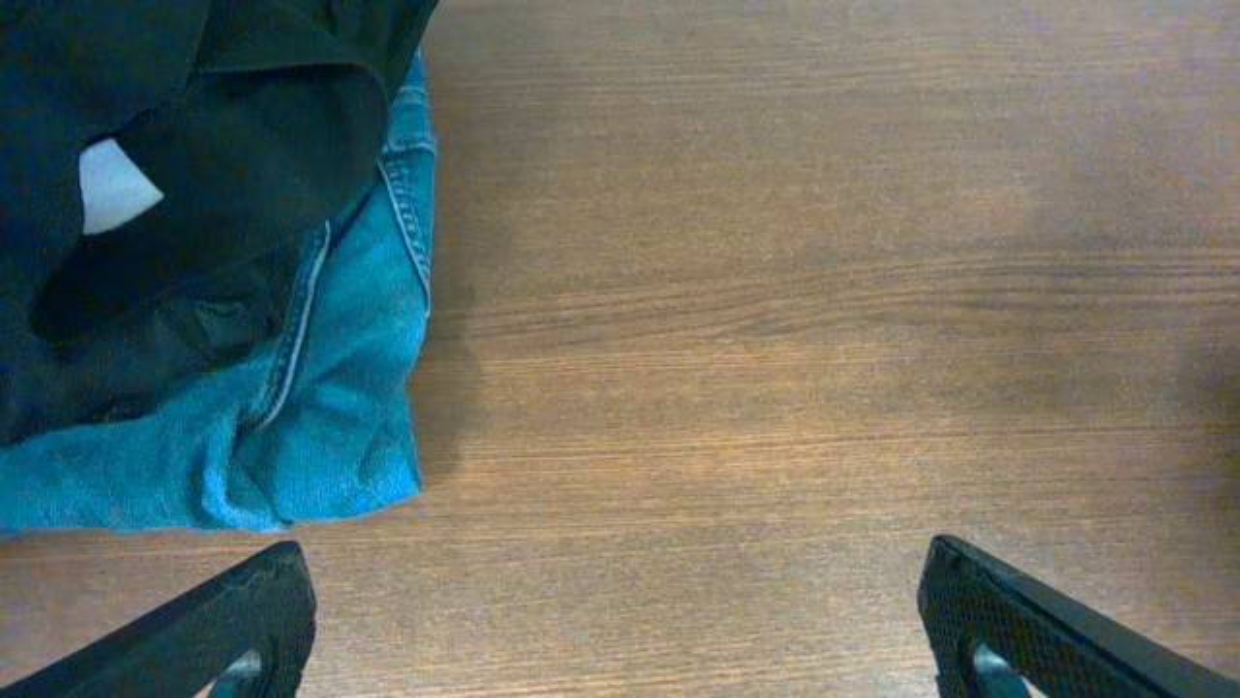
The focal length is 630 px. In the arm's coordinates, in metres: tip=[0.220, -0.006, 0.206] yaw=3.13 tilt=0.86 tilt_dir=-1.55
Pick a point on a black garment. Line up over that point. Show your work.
Black garment: at (239, 88)
Going straight down, the gripper lands at: (631, 605)
Error right in the picture ≈ -0.152 m
Error up in the picture ≈ 0.181 m
Picture right, in the arm's axes = (cos(yaw), sin(yaw)) = (cos(3.13), sin(3.13)) = (-1.000, 0.012)
Picture up, in the arm's axes = (-sin(yaw), cos(yaw)) = (-0.012, -1.000)
Move = error right × picture right + error up × picture up = -0.152 × (-1.000, 0.012) + 0.181 × (-0.012, -1.000) = (0.150, -0.183) m
Target = tip + move = (0.220, -0.006) + (0.150, -0.183) = (0.370, -0.189) m
Distance to move = √(0.150² + (-0.183)²) = 0.237 m
Lined up before the move (within 0.02 m)? 0.237 ≥ 0.02, so no
